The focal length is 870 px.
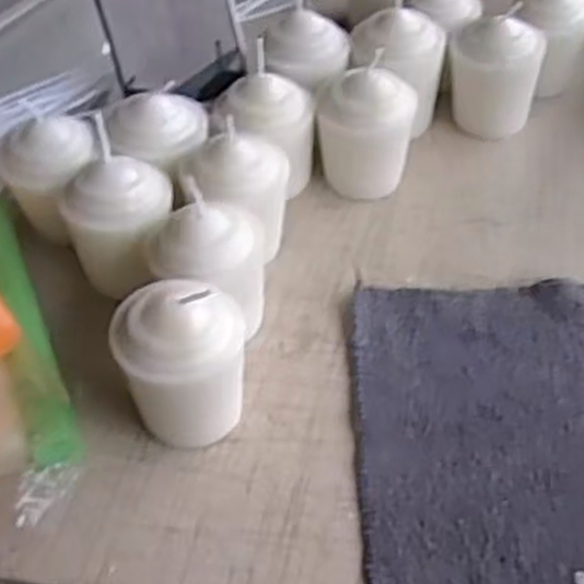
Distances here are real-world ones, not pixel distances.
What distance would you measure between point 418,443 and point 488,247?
14.7 cm

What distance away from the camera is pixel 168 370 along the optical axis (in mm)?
368

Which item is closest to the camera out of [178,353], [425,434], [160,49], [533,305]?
[178,353]

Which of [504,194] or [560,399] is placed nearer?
[560,399]

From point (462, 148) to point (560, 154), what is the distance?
0.064 m

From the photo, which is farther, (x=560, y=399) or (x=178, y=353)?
(x=560, y=399)

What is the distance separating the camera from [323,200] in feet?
1.745

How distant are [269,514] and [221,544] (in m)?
0.025

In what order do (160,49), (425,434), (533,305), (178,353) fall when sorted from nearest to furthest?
(178,353) → (425,434) → (533,305) → (160,49)

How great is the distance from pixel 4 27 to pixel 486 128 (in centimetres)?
31.5

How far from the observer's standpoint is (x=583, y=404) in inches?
16.46

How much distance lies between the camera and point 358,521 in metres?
0.383

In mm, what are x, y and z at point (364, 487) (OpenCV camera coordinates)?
(33, 89, 391)

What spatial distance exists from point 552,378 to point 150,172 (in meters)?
0.231

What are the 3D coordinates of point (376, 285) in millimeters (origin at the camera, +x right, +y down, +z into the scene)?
(47, -3, 476)

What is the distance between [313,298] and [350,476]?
0.114m

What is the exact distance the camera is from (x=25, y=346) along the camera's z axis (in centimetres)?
42.0

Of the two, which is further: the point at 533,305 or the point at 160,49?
the point at 160,49

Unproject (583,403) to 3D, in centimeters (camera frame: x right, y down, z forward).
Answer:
(14.3, 5.4, 41.9)

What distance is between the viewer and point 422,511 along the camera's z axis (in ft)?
1.253

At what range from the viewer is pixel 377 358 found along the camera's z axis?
1.447 ft

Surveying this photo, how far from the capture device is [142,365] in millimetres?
368

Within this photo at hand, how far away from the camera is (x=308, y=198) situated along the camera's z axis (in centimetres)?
53.2
